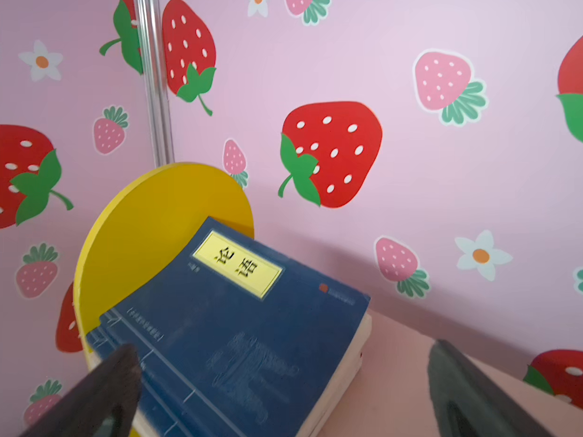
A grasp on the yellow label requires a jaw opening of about 30 mm.
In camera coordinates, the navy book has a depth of 245 mm.
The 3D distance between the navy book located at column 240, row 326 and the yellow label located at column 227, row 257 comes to 69 mm.
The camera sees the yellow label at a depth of 299 mm.
